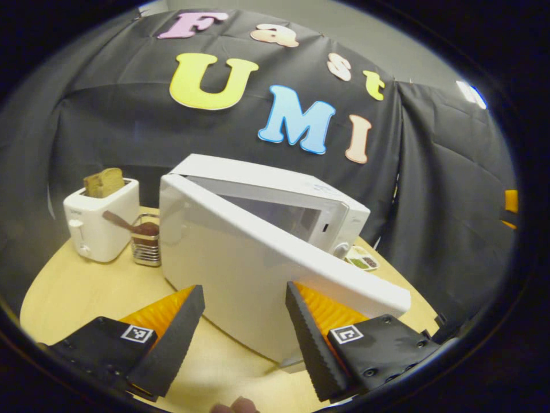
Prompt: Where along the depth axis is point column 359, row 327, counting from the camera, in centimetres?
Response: 6.9 cm

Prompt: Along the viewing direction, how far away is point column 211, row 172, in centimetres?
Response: 33.7 cm

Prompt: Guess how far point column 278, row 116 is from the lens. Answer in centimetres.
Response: 72.6 cm

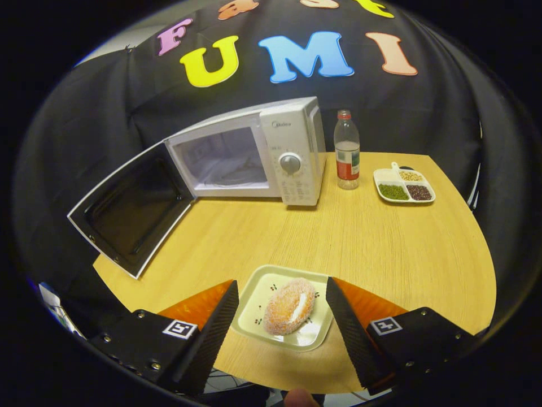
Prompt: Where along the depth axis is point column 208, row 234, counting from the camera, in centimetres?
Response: 41.4 cm

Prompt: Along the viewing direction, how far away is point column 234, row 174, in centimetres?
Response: 53.1 cm

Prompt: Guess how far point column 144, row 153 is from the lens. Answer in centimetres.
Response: 35.6 cm

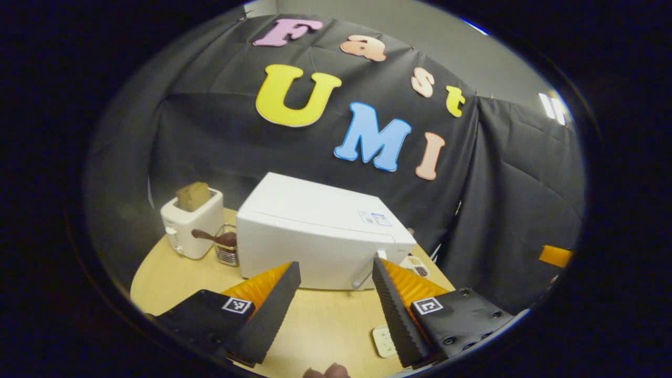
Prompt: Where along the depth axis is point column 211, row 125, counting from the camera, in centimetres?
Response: 50.7 cm

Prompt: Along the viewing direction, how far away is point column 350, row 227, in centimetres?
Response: 38.3 cm

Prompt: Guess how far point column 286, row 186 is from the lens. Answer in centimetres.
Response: 49.7 cm

